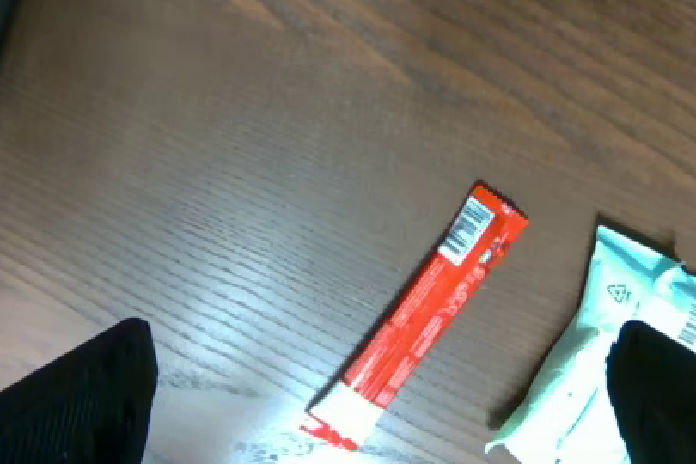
Query: How far must the end effector move forward until its tips are level with the red snack bag @ column 488, row 224?
Result: ~6.7 inches
Query: Is the red snack bag @ column 488, row 224 on the gripper's line, within 2 inches? Return a boolean.
Result: False
